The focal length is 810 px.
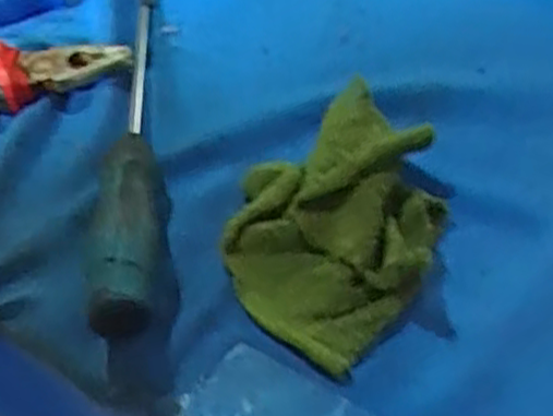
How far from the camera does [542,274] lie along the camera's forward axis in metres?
0.35

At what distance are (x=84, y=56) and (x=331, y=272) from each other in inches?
7.36

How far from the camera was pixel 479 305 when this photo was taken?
347mm

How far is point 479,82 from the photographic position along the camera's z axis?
1.466ft

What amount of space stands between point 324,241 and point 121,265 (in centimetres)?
9.0

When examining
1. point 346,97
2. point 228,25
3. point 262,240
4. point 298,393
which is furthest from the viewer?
point 228,25

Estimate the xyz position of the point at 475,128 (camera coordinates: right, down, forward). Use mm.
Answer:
(100, -40, 413)

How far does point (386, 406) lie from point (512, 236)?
104 millimetres

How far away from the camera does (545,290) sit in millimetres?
349

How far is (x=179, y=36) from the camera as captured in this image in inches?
18.53

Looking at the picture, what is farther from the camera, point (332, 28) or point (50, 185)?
point (332, 28)

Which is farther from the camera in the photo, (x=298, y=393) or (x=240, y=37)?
(x=240, y=37)

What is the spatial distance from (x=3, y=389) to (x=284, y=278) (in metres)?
0.15

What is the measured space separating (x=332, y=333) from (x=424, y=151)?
0.348 ft

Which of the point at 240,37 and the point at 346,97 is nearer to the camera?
the point at 346,97

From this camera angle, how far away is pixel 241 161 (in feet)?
1.33

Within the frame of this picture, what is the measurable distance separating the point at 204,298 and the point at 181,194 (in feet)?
0.22

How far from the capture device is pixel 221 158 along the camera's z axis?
408 mm

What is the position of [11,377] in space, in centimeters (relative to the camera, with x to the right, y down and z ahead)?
(-12.3, 7.8, 37.6)

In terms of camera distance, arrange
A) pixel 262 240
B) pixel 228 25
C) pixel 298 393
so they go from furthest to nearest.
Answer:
pixel 228 25 → pixel 262 240 → pixel 298 393

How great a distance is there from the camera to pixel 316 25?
507mm

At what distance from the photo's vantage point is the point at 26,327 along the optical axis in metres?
0.34

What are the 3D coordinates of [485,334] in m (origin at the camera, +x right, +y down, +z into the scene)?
(0.087, 0.053, 0.337)
